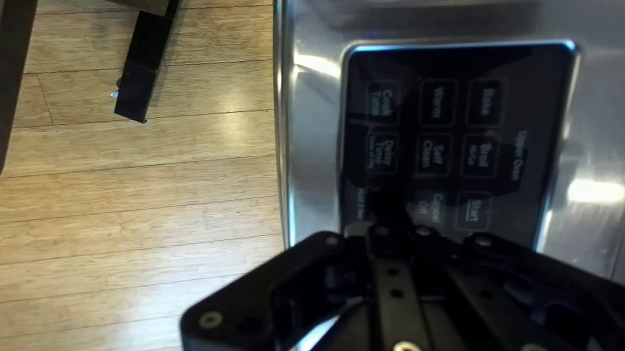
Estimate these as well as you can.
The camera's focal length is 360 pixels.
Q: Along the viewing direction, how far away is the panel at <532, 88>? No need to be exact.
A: ~144 mm
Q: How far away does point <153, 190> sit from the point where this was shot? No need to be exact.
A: ~1066 mm
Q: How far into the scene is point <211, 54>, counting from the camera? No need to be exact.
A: ~959 mm
